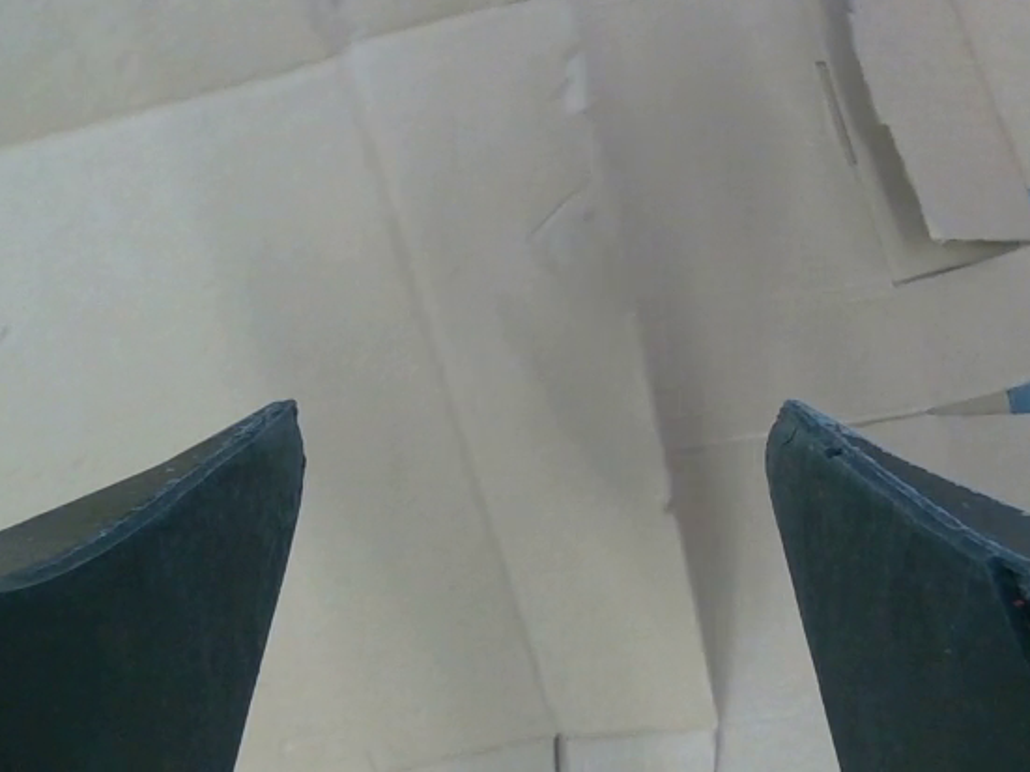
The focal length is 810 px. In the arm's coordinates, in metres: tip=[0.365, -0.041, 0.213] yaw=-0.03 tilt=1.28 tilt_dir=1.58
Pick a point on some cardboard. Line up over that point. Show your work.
Cardboard: at (185, 215)
Spot straight below the gripper: (587, 514)
Offset right in the image ≈ -0.098 m
Offset up in the image ≈ 0.066 m
Image right, in the arm's axes = (cos(yaw), sin(yaw)) = (cos(-0.03), sin(-0.03)) = (1.000, -0.030)
Image up, in the arm's axes = (-sin(yaw), cos(yaw)) = (0.030, 1.000)
Move = offset right · image right + offset up · image up = -0.098 · (1.000, -0.030) + 0.066 · (0.030, 1.000) = (-0.096, 0.069) m
Goal = tip + move = (0.365, -0.041) + (-0.096, 0.069) = (0.269, 0.028) m
Length of the move = √((-0.096)² + 0.069²) = 0.118 m
Lined up already (within 0.02 m)? 0.118 ≥ 0.02, so no
